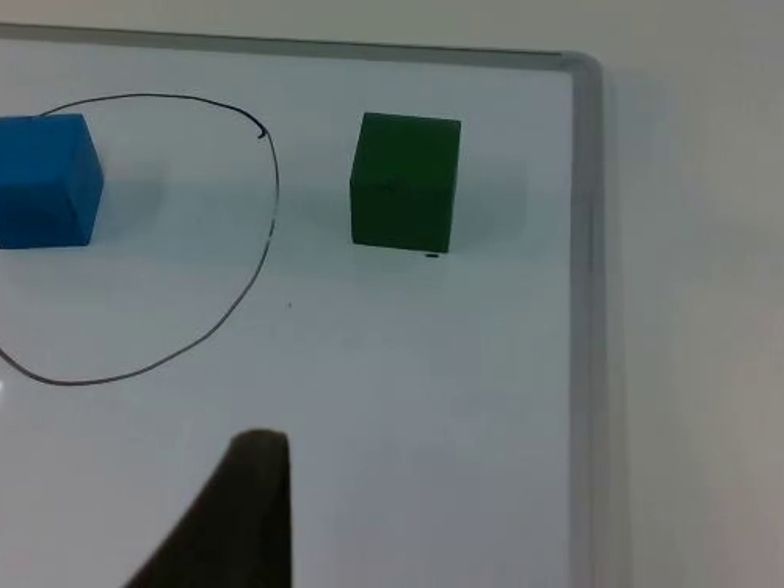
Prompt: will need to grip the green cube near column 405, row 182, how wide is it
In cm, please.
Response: About 5.0 centimeters, judging by the image.

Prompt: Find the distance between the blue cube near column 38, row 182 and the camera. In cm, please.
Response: It's 46.7 centimeters away.

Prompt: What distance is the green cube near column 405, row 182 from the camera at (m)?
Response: Its depth is about 0.451 meters.

